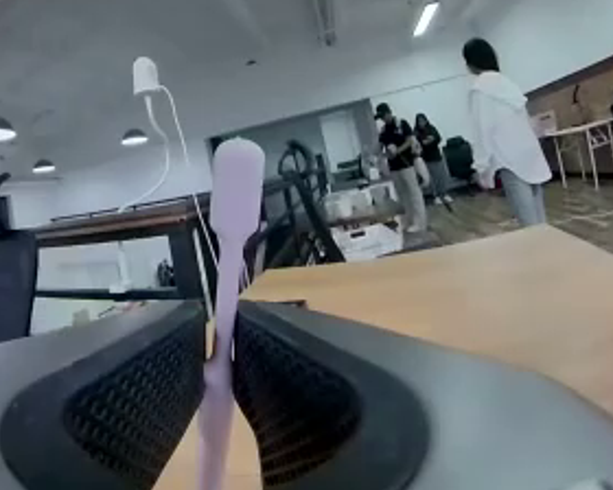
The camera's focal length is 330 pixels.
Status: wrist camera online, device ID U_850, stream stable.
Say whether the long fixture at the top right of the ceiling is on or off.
on
What's the depth to the point seen at (233, 204)?
I'd estimate 0.1 m.
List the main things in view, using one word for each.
gripper, table, people, lamps, wall, floor
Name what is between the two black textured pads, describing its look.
a lavender object with a long handle and rounded head
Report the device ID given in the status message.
U_850
From this vantage point, how far off is point (114, 16)?
Around 2.6 m.
Depth estimate for point (18, 265), please.
It's roughly 0.6 m from the lens.
Compared with point (200, 276), is point (436, 75) closer to the camera? Yes or no?
no
